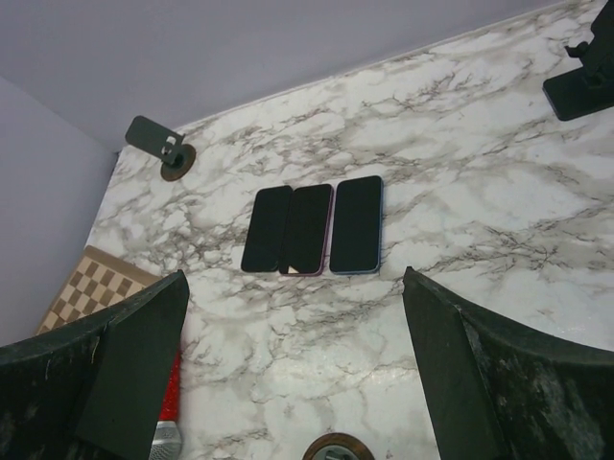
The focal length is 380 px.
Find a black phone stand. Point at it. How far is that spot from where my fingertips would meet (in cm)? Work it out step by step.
Where the fingertips would meet: pixel (294, 282), depth: about 14.9 cm
Black phone stand: pixel (146, 134), depth: about 72.9 cm
Ahead = object depth - fingertip depth = 72.9 - 14.9 = 58.0 cm
Right of the fingertips: about -31.2 cm
Down from the fingertips: about -21.0 cm
Distance = sqrt(ahead^2 + right^2 + down^2) = sqrt(58.0^2 + (-31.2)^2 + (-21.0)^2) = 69.1 cm
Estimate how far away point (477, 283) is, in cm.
43.0
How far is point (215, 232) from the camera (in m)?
0.661
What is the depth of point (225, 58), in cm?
70.6
